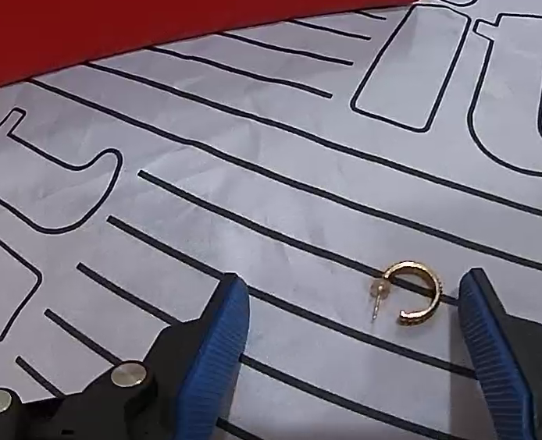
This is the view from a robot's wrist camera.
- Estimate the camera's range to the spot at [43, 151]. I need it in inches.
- Somewhere near 6.8 inches.
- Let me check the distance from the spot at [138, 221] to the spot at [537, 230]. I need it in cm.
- Around 12.4 centimeters.
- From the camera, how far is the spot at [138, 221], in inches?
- It's 5.9 inches away.
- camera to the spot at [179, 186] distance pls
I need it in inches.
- Roughly 6.1 inches from the viewpoint.
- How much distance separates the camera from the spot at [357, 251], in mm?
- Looks like 135 millimeters.
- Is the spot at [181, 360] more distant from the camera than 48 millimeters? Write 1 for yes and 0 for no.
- 1
